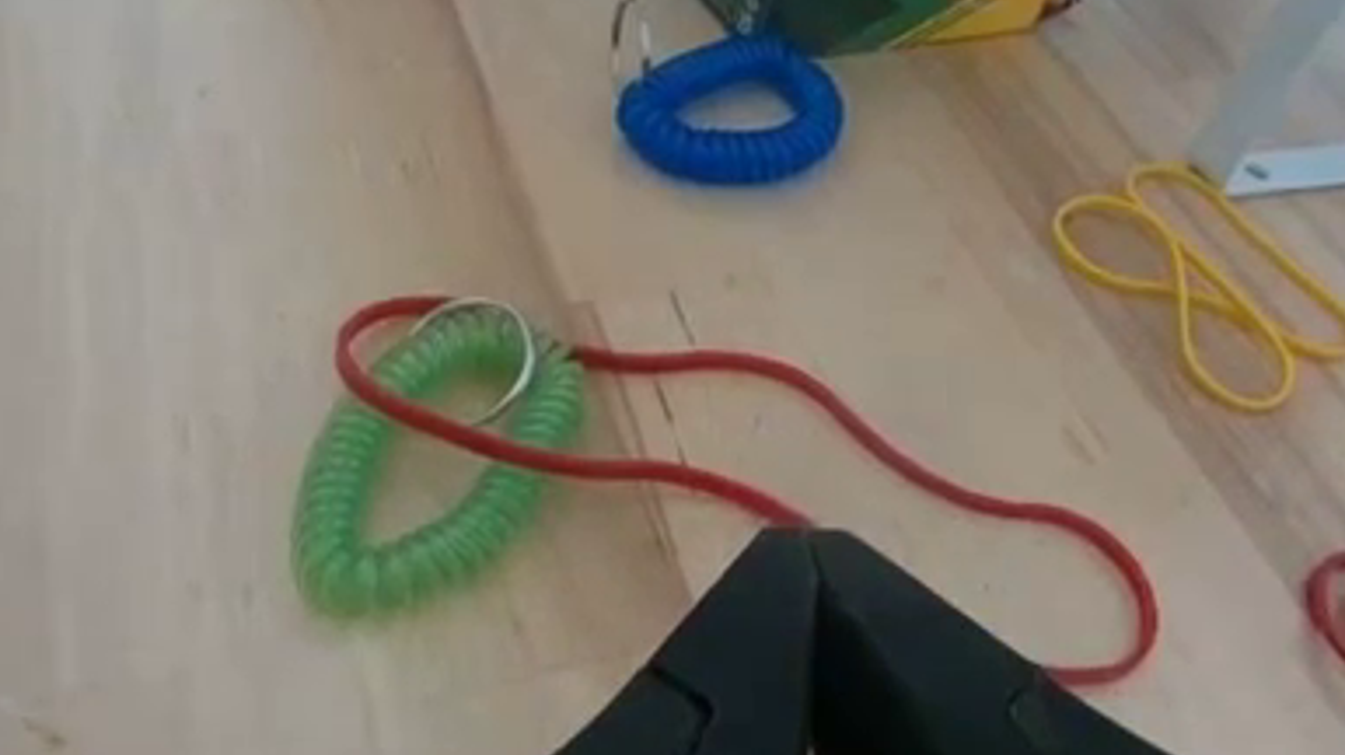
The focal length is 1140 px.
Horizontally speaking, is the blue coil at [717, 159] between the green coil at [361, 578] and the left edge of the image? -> no
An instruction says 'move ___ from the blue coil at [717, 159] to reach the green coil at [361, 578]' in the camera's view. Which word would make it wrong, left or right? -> right
